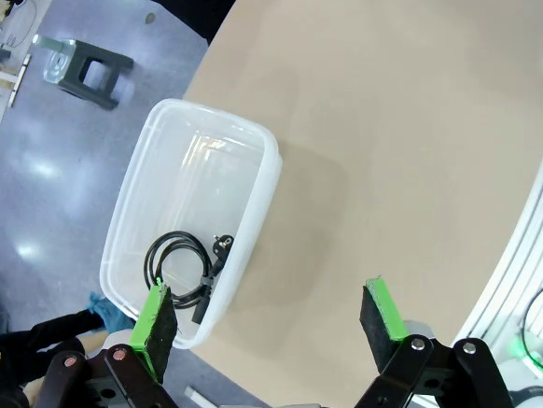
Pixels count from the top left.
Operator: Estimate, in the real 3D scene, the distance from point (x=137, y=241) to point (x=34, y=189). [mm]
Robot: Around 2164 millimeters
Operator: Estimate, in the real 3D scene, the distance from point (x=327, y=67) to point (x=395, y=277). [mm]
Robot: Around 340 millimeters
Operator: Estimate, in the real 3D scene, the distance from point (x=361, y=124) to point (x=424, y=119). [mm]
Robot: Around 96 millimeters
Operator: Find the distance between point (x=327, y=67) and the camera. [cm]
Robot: Around 50.7 centimeters
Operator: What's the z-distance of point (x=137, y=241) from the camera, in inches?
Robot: Around 21.3 inches
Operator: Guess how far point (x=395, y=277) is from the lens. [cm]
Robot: Around 46.4 centimeters
